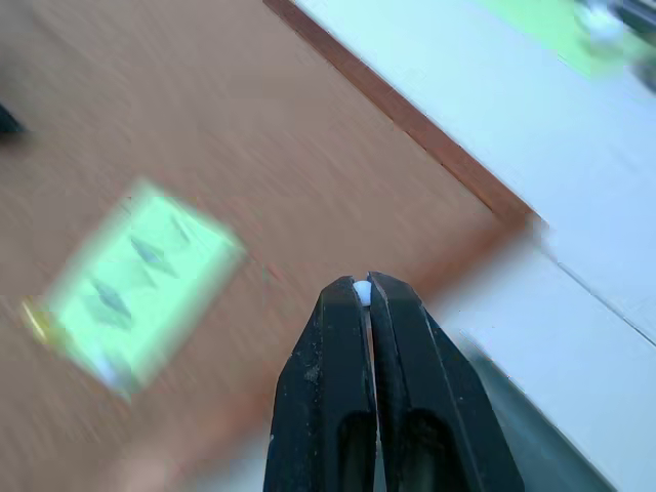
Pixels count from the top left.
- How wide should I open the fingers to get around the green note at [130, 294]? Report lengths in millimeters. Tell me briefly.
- Edge to edge, the green note at [130, 294] spans 80 mm.
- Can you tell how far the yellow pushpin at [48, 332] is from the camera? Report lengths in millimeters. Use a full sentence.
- The yellow pushpin at [48, 332] appears at a camera distance of 158 mm.
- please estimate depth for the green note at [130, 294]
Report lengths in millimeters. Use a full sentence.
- In camera coordinates, the green note at [130, 294] has a depth of 169 mm.
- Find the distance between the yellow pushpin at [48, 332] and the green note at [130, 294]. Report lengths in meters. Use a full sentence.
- Taking depth into account, the yellow pushpin at [48, 332] and the green note at [130, 294] are 0.033 m apart.
